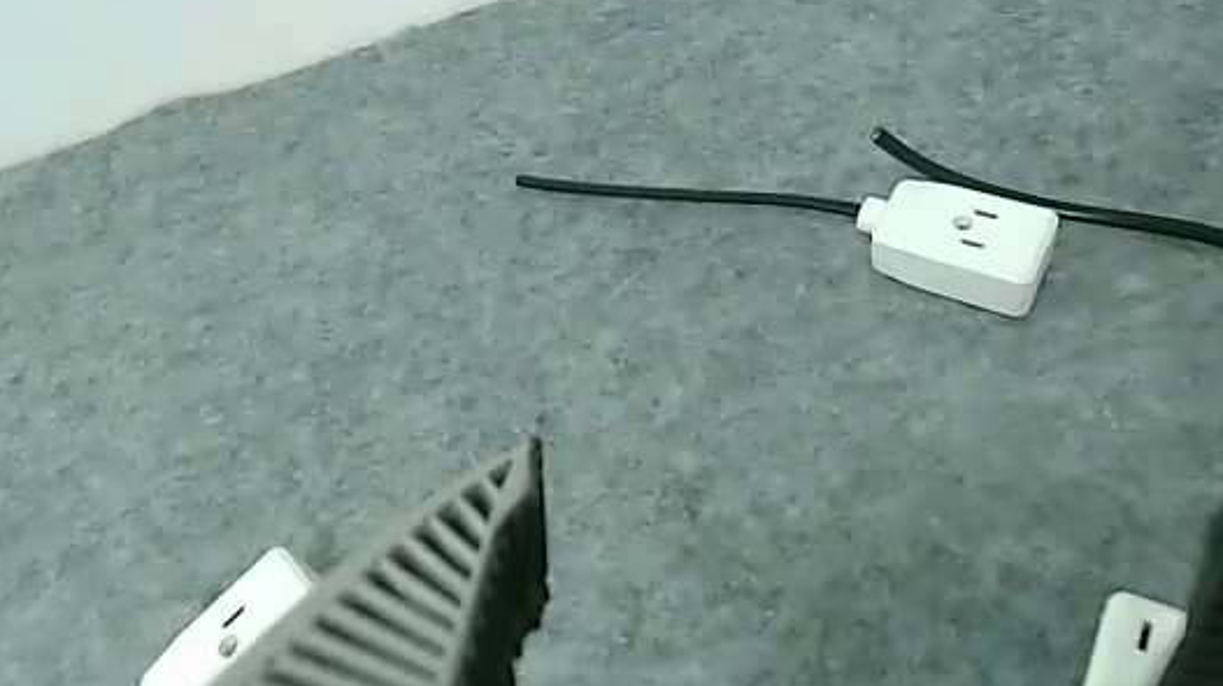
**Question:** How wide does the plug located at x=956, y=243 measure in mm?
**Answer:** 33 mm

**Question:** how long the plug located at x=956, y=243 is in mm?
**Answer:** 57 mm

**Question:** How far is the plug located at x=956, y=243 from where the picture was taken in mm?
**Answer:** 312 mm

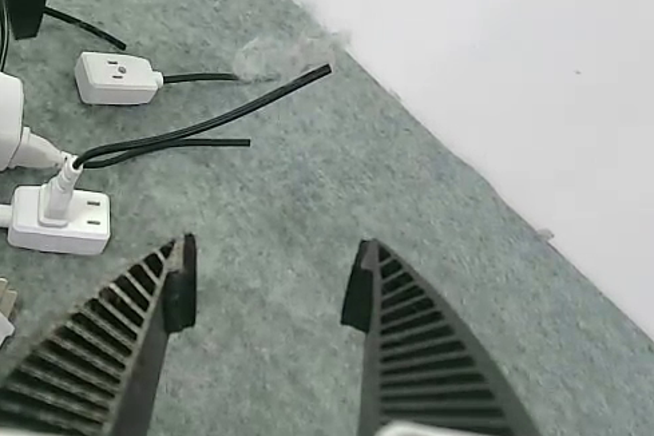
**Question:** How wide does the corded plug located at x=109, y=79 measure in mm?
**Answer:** 34 mm

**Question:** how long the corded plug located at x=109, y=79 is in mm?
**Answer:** 58 mm

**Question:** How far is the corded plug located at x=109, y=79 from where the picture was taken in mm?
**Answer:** 382 mm

